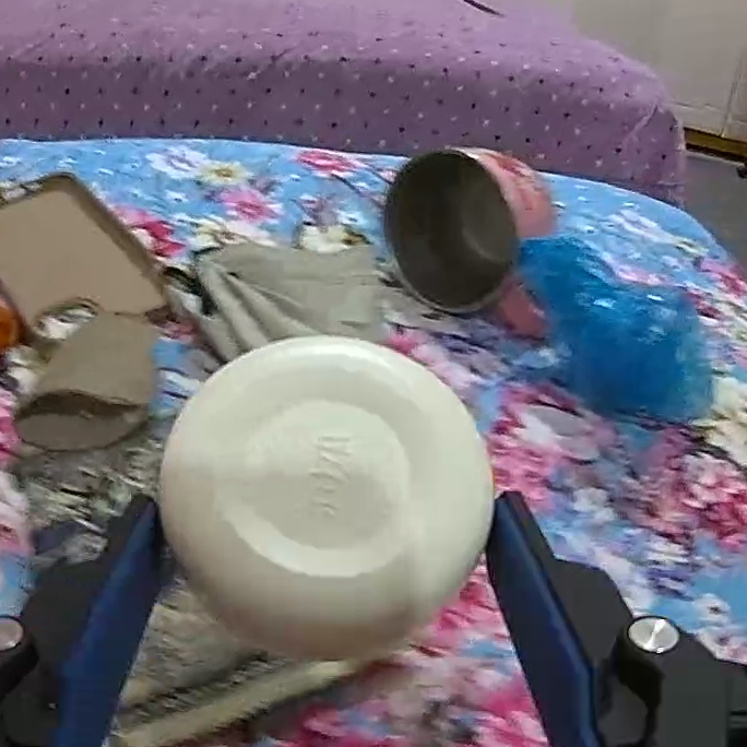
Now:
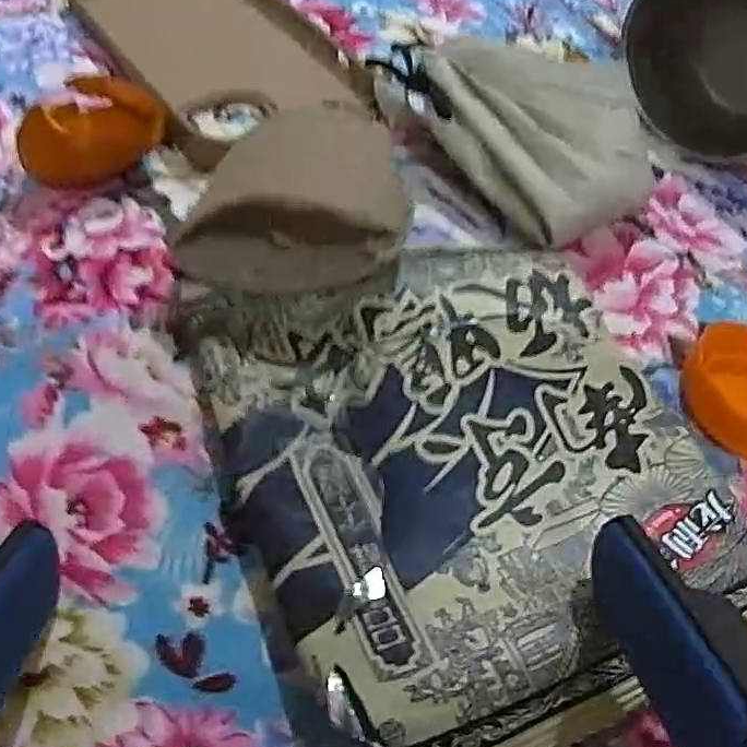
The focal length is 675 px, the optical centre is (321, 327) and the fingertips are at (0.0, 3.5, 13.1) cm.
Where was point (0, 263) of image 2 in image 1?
out of view
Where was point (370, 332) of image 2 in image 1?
[130, 468]
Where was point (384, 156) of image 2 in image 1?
[146, 355]
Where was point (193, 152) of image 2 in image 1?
[39, 347]
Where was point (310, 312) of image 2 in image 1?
[94, 460]
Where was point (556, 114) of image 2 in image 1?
[297, 299]
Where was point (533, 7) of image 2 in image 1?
[325, 197]
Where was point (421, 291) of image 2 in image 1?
[167, 440]
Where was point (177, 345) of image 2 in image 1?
[17, 481]
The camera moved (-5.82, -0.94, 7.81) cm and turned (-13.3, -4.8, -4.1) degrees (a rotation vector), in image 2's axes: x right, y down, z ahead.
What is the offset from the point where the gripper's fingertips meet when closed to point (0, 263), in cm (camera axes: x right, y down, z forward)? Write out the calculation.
Match in image 1: out of view, so can't triangulate
Estimated depth ≈ 16.6 cm
Right of the camera ≈ -8.6 cm
Down from the camera ≈ -1.7 cm
Offset = (right, down, depth) - fingertips = (-8.6, -1.7, 16.6) - (0.0, 3.5, 13.1) = (-8.6, -5.2, 3.5) cm
Between the fingers? no
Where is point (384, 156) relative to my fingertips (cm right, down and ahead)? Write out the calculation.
Match in image 1: (146, 355)
Lens distortion: small
With the camera's turn undone = (146, 355) rotated by (13.3, 4.8, 4.1) degrees = (207, 187)
Parallax in x = 207 - 384 = -177 px
Pixels from centre = 207 - 321 = -114 px
Depth = (focal length · move right - pixels from centre · move ahead) / parallax = (675 · (-5.82) - (-114) · 7.81) / (-177) = (-3928.5 - (-890.34)) / (-177) = -3038.16 / (-177) = 17.2 cm
Right of the camera ≈ 1.7 cm
Down from the camera ≈ -4.5 cm
Offset = (right, down, depth) - fingertips = (1.7, -4.5, 17.2) - (0.0, 3.5, 13.1) = (1.7, -8.0, 4.1) cm
Between the fingers? no
